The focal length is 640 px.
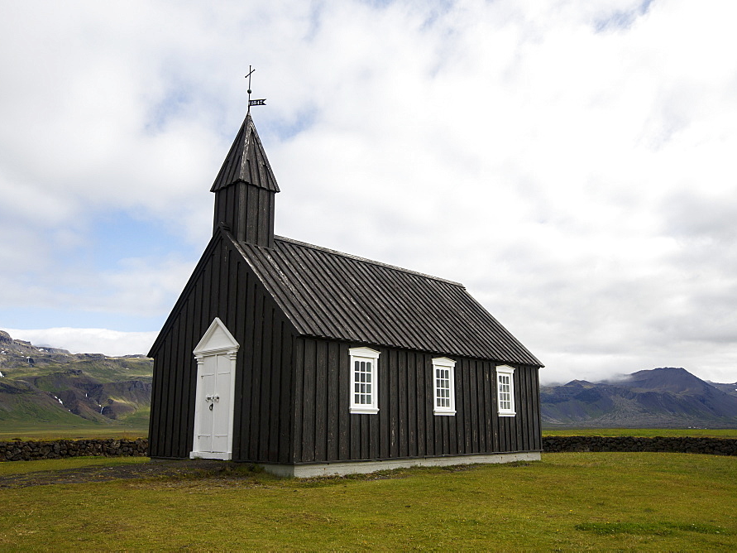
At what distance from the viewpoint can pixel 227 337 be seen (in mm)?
19401

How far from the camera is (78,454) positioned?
1118 inches

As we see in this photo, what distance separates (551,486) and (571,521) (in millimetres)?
5153

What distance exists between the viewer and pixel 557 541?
9395 mm

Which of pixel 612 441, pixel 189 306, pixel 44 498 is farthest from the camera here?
pixel 612 441

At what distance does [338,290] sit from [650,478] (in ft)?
35.6

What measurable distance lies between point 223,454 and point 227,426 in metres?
0.80

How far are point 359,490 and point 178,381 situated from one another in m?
8.92

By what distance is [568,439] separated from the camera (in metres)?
36.9

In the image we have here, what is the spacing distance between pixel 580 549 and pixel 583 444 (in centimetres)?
2985

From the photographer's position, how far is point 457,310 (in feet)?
88.5

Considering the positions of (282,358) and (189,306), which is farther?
(189,306)

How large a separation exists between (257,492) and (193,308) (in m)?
8.59

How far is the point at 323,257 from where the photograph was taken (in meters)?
23.2

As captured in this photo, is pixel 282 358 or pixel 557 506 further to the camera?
pixel 282 358

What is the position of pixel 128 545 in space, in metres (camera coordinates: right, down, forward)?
(-3.33, 3.73, 8.94)

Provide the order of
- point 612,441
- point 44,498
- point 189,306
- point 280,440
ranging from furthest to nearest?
1. point 612,441
2. point 189,306
3. point 280,440
4. point 44,498

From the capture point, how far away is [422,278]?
28197mm

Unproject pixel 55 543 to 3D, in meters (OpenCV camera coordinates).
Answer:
(-4.37, 3.73, 9.03)

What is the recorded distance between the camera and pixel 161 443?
21.5 meters

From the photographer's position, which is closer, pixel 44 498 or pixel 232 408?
pixel 44 498

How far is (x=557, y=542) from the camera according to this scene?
9.34 metres

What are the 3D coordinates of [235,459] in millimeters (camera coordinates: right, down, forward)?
(-3783, 5186, 18286)
